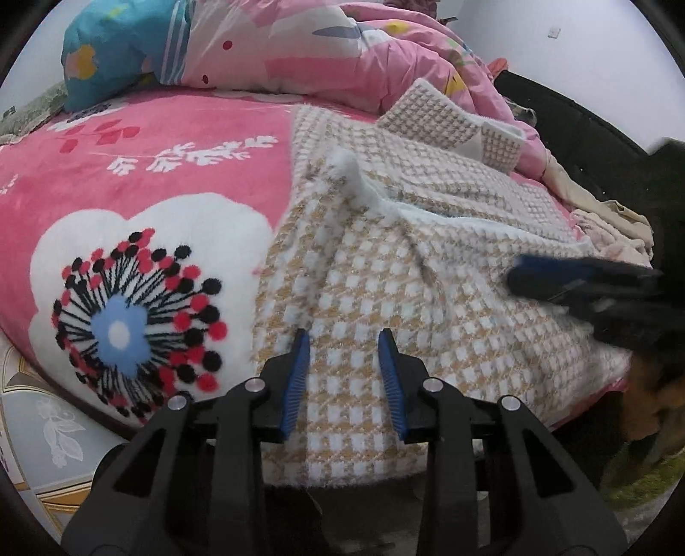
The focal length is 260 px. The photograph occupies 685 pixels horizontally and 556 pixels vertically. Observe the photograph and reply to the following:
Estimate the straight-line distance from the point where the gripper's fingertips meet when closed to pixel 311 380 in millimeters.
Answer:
28

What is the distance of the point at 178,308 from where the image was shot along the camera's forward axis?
4.68 inches

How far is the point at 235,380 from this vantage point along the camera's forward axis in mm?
116

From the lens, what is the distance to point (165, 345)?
0.110m

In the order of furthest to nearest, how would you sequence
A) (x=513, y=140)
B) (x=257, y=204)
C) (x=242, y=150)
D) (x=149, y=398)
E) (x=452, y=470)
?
(x=513, y=140), (x=242, y=150), (x=257, y=204), (x=149, y=398), (x=452, y=470)

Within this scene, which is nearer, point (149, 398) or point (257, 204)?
point (149, 398)

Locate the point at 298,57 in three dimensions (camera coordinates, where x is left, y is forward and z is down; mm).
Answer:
(84, 363, -401)

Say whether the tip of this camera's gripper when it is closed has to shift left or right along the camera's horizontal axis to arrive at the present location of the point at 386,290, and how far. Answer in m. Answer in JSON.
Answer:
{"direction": "right", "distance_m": 0.024}

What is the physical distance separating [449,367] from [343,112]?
473mm

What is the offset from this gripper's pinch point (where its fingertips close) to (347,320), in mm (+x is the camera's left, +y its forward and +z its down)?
(-2, 1, -11)

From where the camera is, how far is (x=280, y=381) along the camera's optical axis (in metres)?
0.083

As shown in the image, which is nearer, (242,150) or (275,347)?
(275,347)

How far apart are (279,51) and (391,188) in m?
0.410

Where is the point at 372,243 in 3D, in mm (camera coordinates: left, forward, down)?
(-18, 163, -18)

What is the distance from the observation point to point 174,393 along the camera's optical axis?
0.104 meters

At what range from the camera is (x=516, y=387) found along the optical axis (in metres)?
0.118

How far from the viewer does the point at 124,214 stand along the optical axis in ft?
0.457

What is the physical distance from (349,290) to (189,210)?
4.93 inches

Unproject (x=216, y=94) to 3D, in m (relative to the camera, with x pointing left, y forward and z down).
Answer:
(0.261, 0.402, -0.368)

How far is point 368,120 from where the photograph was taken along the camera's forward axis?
17.17 inches

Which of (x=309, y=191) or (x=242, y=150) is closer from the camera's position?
(x=309, y=191)

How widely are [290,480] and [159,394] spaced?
0.079 metres

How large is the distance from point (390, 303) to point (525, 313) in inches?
3.98

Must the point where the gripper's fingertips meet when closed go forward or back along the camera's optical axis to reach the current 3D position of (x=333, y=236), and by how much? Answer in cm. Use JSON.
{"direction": "forward", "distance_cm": 2.5}

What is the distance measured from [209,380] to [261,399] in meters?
0.060

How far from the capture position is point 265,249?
0.156 metres

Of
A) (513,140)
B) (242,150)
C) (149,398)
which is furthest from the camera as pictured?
(513,140)
